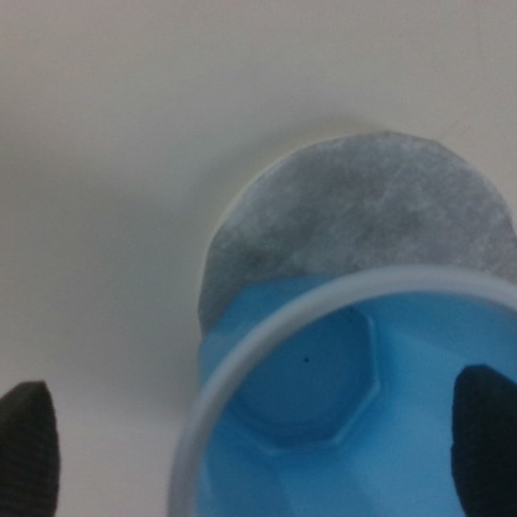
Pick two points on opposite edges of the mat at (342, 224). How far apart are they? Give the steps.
True size ≈ 8.4 cm
Opposite edges: (211, 244), (505, 200)
Size in pixels = √((505 - 211)² + (244 - 200)²) = 297 px
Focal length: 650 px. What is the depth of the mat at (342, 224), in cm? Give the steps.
Depth = focal length × true size / size in pixels = 650 × 8.4 / 297 = 18.4 cm
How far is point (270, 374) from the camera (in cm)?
18.5
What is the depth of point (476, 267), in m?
0.19
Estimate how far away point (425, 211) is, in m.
0.19
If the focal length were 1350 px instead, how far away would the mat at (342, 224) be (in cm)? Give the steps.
Depth = focal length × true size / size in pixels = 1350 × 8.4 / 297 = 38.2 cm
